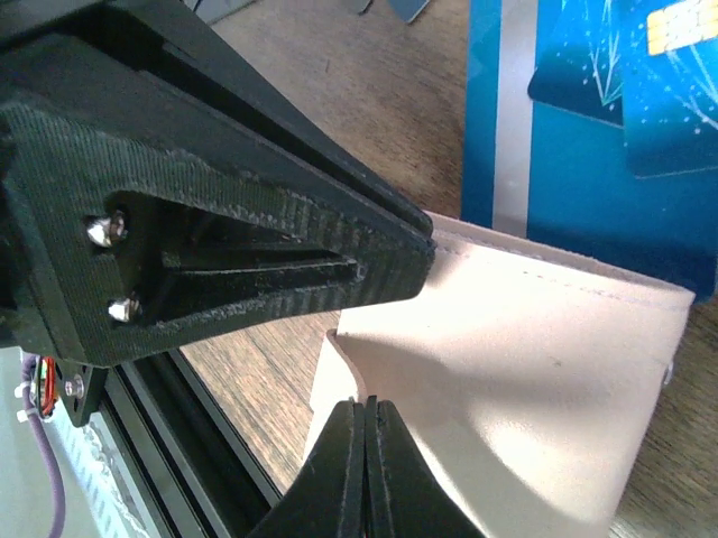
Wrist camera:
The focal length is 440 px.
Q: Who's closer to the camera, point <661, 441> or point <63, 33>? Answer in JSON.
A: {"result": "point <63, 33>"}
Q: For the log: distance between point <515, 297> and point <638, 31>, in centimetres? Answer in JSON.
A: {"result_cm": 6.0}
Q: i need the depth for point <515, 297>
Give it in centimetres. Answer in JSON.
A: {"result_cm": 8.6}
